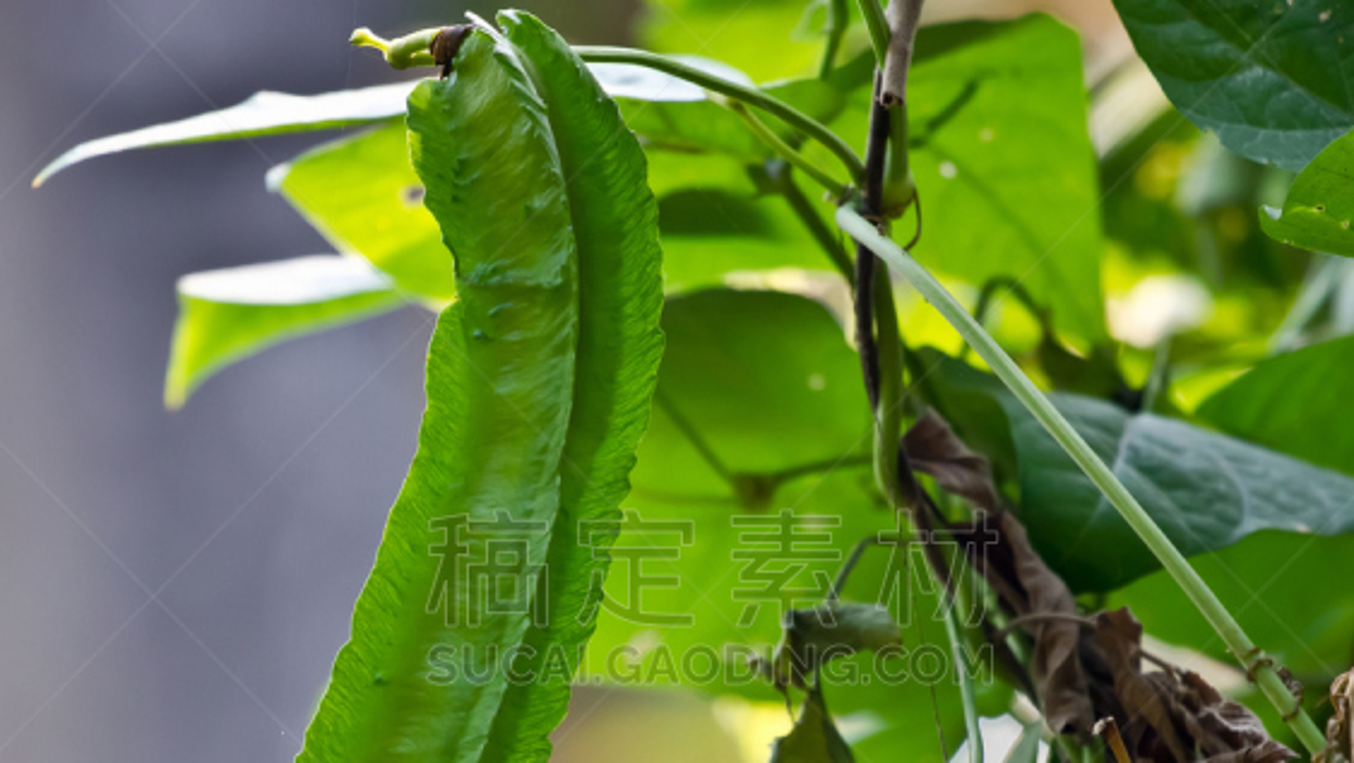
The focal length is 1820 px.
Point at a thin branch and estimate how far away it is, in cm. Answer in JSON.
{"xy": [1184, 583], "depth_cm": 27.3}
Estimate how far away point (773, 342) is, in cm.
37.8
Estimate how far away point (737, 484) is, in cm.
40.0
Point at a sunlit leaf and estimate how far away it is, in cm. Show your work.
Position in the image: (333, 111)
Edges: (34, 179), (698, 87)
Span in pixels = √((698 - 34)² + (179 - 87)²) = 670 px
Actual span ≈ 11.6 cm
Depth = focal length × actual span / span in pixels = 1820 × 11.6 / 670 = 31.5 cm
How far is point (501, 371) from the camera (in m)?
0.276
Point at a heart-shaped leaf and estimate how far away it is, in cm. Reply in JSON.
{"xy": [1290, 34], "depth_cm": 31.1}
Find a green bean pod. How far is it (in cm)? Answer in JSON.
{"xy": [499, 463], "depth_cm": 27.7}
